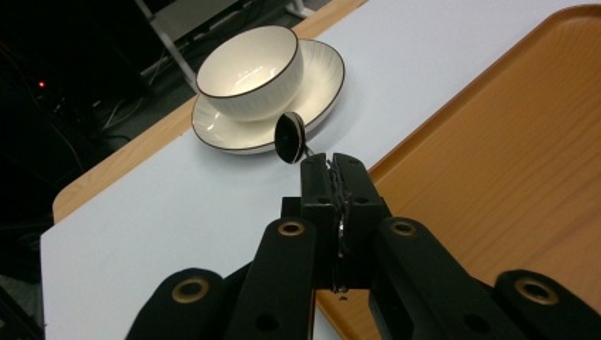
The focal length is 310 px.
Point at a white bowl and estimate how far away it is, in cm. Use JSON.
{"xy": [248, 80], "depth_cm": 35.9}
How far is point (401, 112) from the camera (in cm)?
30.5
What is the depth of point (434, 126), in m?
0.273
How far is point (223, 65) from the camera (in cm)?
34.7
